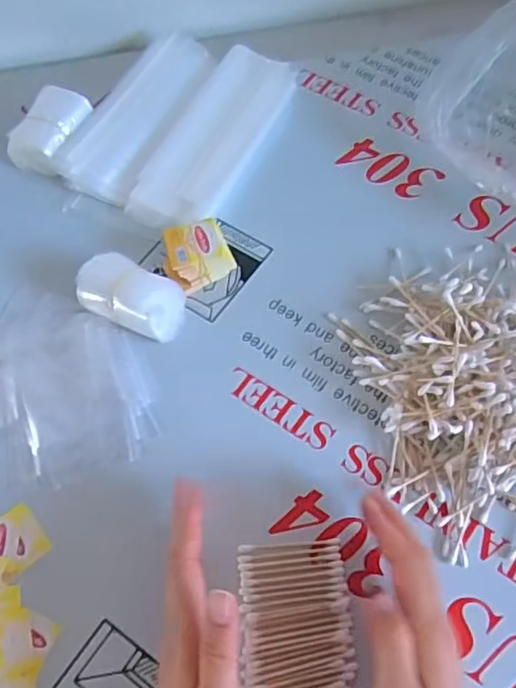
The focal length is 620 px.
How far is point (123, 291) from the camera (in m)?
0.49
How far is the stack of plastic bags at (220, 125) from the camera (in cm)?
59.0
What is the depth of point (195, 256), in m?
0.51
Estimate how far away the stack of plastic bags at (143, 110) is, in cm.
61.0
